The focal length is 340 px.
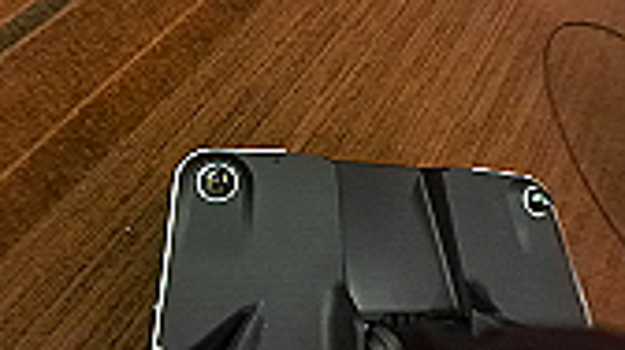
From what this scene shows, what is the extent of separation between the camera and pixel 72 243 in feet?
2.03

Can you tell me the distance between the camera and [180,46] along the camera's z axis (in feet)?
2.56

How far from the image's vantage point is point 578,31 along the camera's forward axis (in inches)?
49.13

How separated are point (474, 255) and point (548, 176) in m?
0.68

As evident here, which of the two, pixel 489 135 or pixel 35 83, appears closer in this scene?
pixel 35 83

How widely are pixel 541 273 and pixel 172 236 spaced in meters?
0.57

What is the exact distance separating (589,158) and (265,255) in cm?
117.2

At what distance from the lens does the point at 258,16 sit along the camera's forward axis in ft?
2.85

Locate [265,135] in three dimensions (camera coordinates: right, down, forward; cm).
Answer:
(-10.8, -9.1, 78.4)

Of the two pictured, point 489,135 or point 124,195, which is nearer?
point 124,195

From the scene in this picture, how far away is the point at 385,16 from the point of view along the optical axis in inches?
39.30

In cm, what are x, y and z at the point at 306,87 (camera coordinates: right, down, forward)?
(-1.4, -22.2, 85.5)

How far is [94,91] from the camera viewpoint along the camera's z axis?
27.53 inches

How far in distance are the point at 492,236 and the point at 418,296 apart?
16.5 centimetres

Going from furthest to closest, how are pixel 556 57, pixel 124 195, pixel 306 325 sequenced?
pixel 556 57 → pixel 124 195 → pixel 306 325

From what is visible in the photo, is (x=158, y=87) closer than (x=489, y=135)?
Yes

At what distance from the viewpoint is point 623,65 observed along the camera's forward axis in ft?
4.17

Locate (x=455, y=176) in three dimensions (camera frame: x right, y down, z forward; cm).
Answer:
(24.2, 0.3, 57.1)

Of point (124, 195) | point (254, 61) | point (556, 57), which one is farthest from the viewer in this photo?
point (556, 57)

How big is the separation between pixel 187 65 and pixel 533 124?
3.357ft

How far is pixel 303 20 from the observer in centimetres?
90.8

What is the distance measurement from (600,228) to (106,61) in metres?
1.42

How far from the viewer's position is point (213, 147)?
0.74 meters
